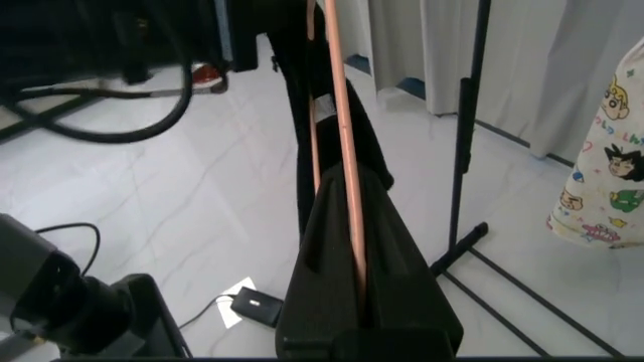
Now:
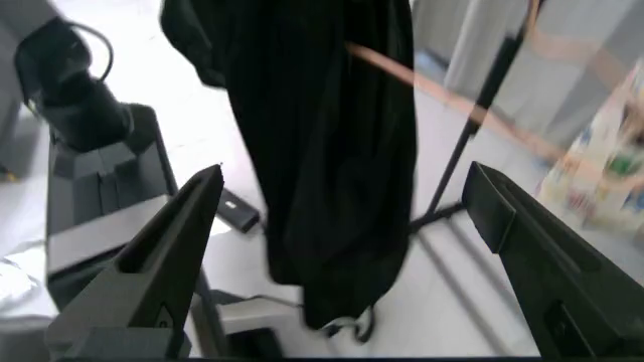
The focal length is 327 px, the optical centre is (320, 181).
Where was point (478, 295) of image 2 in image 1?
[533, 322]
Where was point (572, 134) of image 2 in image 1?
[562, 124]
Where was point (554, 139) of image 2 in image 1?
[546, 134]
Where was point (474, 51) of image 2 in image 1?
[439, 76]
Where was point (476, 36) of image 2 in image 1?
[436, 63]
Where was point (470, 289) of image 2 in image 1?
[522, 317]
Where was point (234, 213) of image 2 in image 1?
[260, 311]
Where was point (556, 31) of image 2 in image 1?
[509, 38]
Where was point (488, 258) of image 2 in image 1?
[528, 278]
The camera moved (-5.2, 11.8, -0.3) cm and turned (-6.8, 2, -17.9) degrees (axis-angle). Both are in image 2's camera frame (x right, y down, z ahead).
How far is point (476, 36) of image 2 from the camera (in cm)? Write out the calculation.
Match in image 1: (436, 63)
Lens distortion: small
Without the rotation = (436, 63) rotated by (6.8, -2, 17.9) degrees = (466, 62)
Disparity in y = 62 - 36 = 26 px
Pixels from centre = 62 - 181 = -119 px
Depth = (focal length * move down - pixels from centre * move ahead) / disparity = (327 * 11.8 - (-119) * (-0.3)) / 26 = (3858.6 - 35.7) / 26 = 3822.9 / 26 = 147.0 cm
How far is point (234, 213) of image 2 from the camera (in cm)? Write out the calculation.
Match in image 1: (260, 311)
Lens distortion: small
Without the rotation = (260, 311) rotated by (6.8, -2, 17.9) degrees = (220, 244)
Disparity in y = 244 - 213 = 31 px
Pixels from centre = 244 - 181 = 63 px
Depth = (focal length * move down - pixels from centre * move ahead) / disparity = (327 * 11.8 - 63 * (-0.3)) / 31 = (3858.6 - (-18.9)) / 31 = 3877.5 / 31 = 125.1 cm
